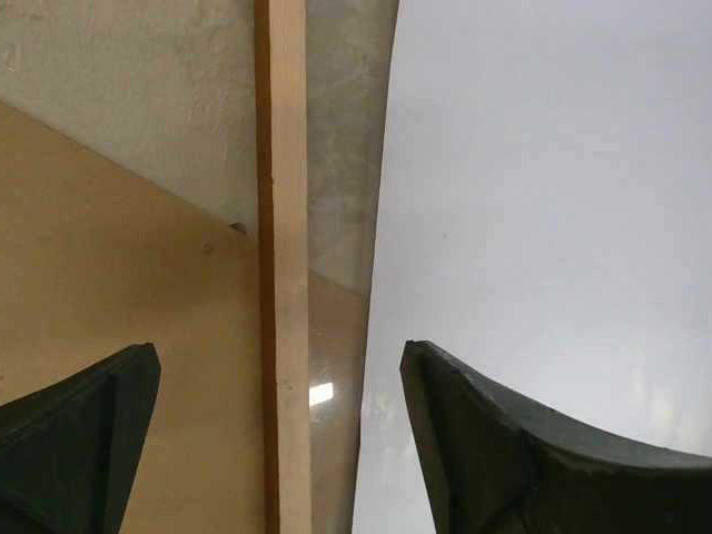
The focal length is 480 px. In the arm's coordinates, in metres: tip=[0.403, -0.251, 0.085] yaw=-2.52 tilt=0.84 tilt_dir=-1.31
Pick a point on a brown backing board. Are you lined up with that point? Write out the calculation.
Brown backing board: pixel (19, 260)
Where the gripper would land, going straight down: (233, 320)
Error right in the picture ≈ -0.080 m
Error up in the picture ≈ 0.027 m
Picture right, in the arm's axes = (cos(yaw), sin(yaw)) = (cos(-2.52), sin(-2.52)) = (-0.813, -0.582)
Picture up, in the arm's axes = (-sin(yaw), cos(yaw)) = (0.582, -0.813)
Move = error right × picture right + error up × picture up = -0.080 × (-0.813, -0.582) + 0.027 × (0.582, -0.813) = (0.081, 0.025) m
Target = tip + move = (0.403, -0.251) + (0.081, 0.025) = (0.484, -0.226) m
Length of the move = √(0.081² + 0.025²) = 0.085 m
Lined up (within 0.02 m)? 0.085 ≥ 0.02, so no
